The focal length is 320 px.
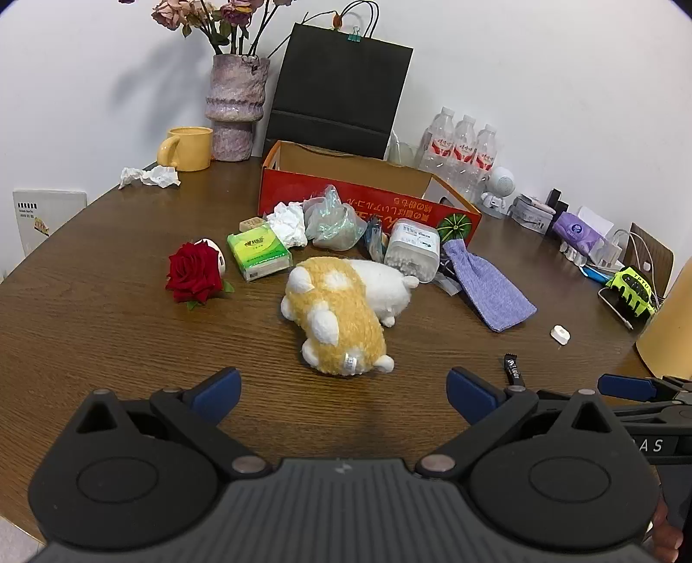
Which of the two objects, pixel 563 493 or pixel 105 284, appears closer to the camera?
pixel 563 493

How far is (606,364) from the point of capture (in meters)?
0.337

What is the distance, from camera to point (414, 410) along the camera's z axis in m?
0.227

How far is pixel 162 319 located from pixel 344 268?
0.159m

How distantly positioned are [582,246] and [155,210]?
35.32 inches

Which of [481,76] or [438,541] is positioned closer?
[438,541]

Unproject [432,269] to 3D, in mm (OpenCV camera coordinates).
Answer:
(105, -25, 376)

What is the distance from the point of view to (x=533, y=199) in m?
0.784

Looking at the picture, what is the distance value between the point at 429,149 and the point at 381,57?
0.838 ft

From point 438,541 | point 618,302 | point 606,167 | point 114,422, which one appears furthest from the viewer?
point 606,167

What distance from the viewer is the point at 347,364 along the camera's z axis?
212 mm

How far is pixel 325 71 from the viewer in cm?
55.0

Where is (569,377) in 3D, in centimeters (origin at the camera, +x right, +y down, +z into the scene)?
(26.0, 10.0, 29.6)

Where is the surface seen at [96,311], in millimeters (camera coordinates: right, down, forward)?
(-219, 19, 224)

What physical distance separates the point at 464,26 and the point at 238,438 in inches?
35.94

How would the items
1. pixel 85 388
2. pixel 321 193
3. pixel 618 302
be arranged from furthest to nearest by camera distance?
pixel 618 302 > pixel 321 193 > pixel 85 388

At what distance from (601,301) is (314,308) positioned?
25.12 inches

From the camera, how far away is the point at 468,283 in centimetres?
37.3

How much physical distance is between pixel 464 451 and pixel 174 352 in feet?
0.724

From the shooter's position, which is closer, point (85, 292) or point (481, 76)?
point (85, 292)

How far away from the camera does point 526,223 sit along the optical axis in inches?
31.48

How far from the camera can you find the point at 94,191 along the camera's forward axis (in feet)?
2.404

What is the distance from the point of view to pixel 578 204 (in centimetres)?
84.8
